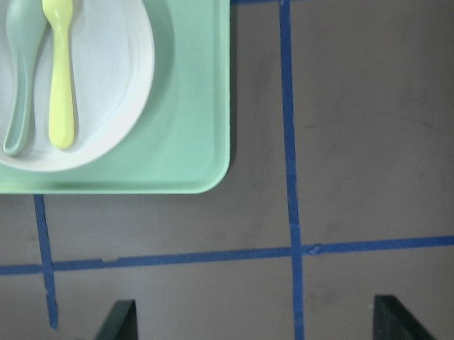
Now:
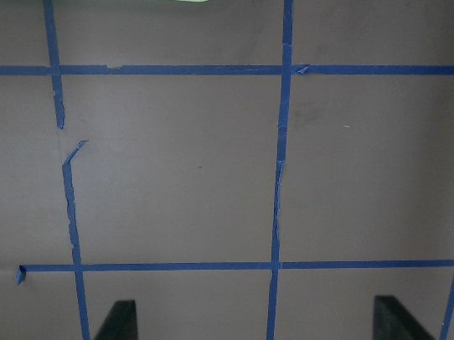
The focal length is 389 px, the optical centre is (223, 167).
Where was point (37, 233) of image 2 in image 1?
out of view
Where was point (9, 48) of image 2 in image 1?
out of view
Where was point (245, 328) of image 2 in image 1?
out of view
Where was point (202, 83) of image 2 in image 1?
[205, 270]
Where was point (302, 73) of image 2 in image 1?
[314, 253]
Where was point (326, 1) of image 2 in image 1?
[331, 179]
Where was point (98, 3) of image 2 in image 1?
[91, 199]
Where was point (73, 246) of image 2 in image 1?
out of view
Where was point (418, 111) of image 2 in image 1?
[450, 284]
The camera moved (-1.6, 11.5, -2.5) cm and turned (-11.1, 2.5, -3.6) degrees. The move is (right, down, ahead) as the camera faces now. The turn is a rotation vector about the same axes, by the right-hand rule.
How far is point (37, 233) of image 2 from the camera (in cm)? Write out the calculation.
Match in image 1: out of view, so can't triangulate
Depth by eye ~ 46.6 cm
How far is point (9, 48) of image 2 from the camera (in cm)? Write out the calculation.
Match in image 1: out of view, so can't triangulate
Depth by eye ~ 40.1 cm
